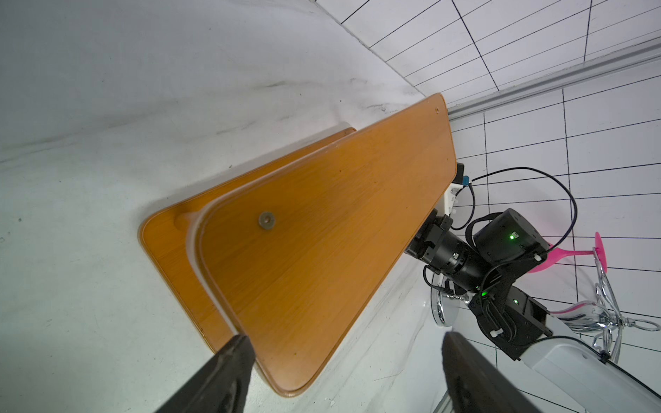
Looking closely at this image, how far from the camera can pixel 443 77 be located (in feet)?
1.826

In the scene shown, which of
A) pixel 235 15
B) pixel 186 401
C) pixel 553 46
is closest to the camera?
pixel 186 401

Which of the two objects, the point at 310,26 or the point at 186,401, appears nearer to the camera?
the point at 186,401

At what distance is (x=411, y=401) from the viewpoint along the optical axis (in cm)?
47.1

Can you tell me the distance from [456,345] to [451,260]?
0.248 meters

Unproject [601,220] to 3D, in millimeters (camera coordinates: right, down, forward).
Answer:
(589, 28, 488)

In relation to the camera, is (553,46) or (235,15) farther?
(553,46)

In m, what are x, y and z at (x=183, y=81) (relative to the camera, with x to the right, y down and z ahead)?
(-0.130, -0.104, 0.217)

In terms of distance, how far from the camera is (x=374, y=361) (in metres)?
0.390

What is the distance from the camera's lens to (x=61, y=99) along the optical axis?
166 millimetres

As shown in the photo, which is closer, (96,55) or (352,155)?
(352,155)

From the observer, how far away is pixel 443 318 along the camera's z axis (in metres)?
0.555

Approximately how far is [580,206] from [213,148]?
73.9 cm

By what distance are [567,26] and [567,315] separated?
495 mm

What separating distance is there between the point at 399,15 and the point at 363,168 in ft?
1.188

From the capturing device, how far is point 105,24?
183 millimetres

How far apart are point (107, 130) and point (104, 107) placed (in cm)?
1.5

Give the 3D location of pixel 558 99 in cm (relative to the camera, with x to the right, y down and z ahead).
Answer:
(54.7, -24.1, 54.7)

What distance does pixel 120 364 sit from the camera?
0.177 meters

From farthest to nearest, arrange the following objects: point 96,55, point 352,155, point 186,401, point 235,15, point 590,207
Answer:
1. point 590,207
2. point 235,15
3. point 96,55
4. point 352,155
5. point 186,401

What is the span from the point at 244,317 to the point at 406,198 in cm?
15.5

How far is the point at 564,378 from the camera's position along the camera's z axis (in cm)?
26.1

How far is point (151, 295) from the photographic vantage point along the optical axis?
19.2 cm
